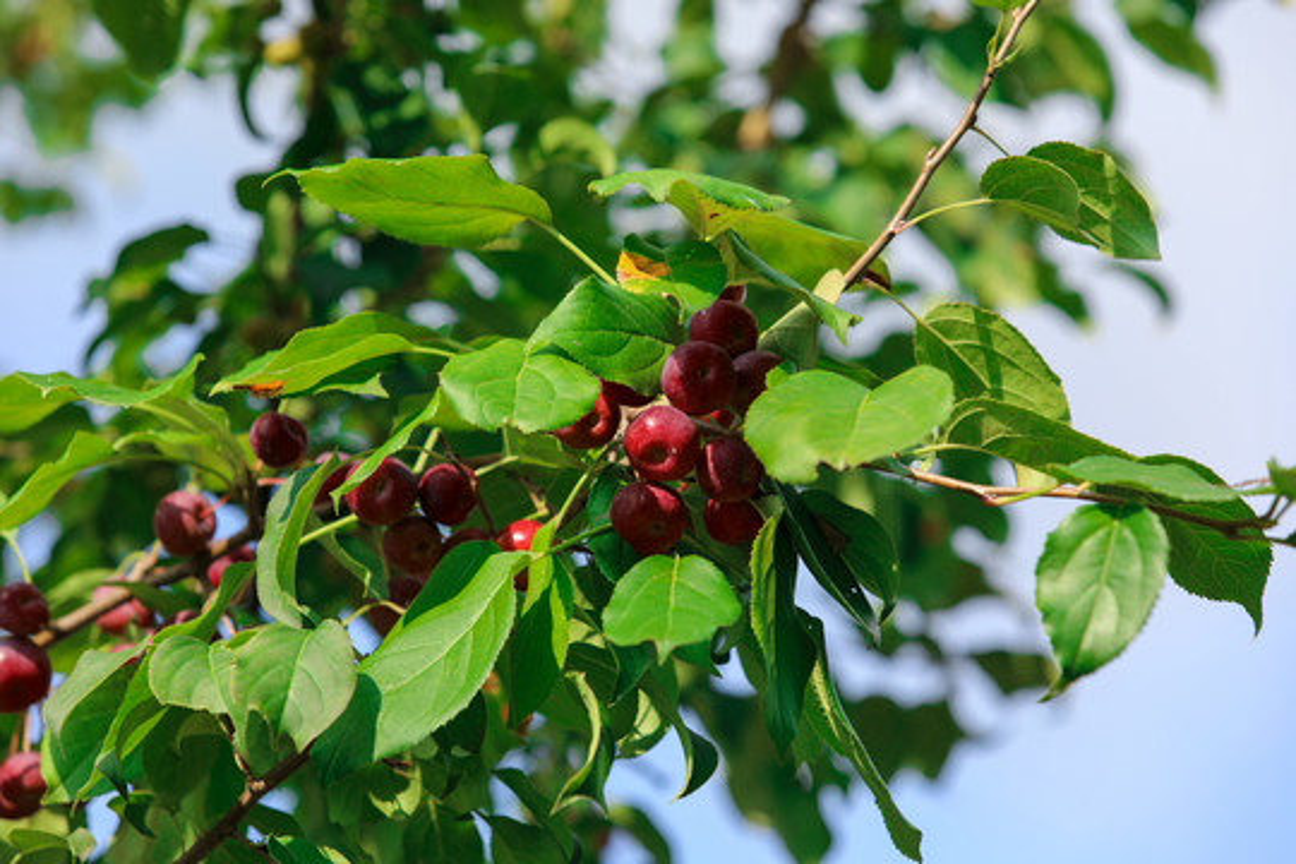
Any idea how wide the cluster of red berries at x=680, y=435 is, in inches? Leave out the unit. 1.7
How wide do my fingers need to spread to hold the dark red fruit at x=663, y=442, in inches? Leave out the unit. 0.7
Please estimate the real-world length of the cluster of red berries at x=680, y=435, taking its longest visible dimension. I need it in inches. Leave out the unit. 2.7
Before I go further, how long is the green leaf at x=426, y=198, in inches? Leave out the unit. 2.8
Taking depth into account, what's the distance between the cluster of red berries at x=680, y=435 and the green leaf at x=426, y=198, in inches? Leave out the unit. 4.1
